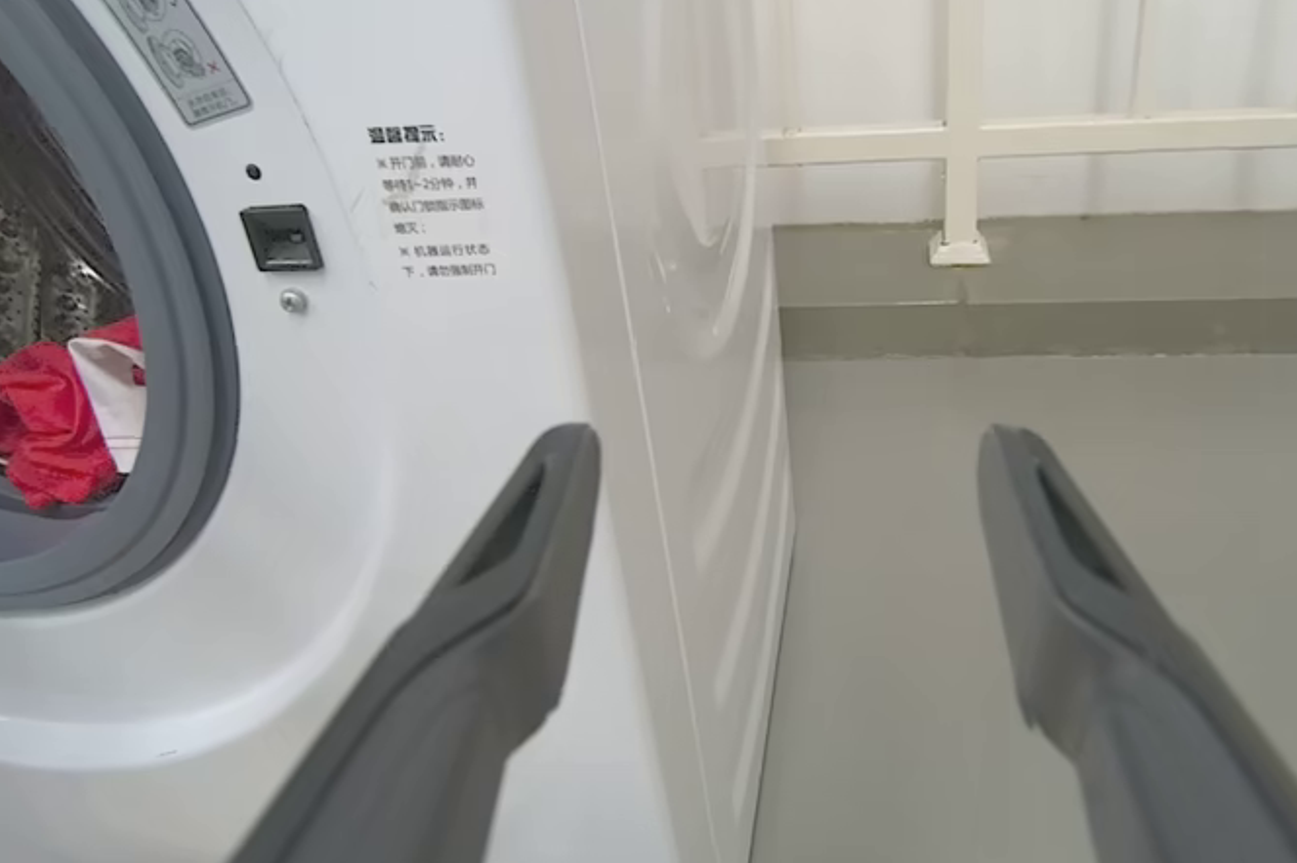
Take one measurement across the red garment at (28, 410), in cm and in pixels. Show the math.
Actual size ≈ 8.0 cm
Edges: (7, 357), (67, 502)
Size in the image = √((67 - 7)² + (502 - 357)²) = 157 px
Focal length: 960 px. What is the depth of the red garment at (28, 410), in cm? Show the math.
Depth = focal length · actual size / size in the image = 960 · 8.0 / 157 = 48.9 cm
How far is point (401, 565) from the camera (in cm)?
35.5
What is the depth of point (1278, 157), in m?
1.32
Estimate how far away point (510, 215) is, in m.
0.28
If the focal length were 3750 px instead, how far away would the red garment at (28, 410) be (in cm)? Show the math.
Depth = focal length · actual size / size in the image = 3750 · 8.0 / 157 = 191.1 cm
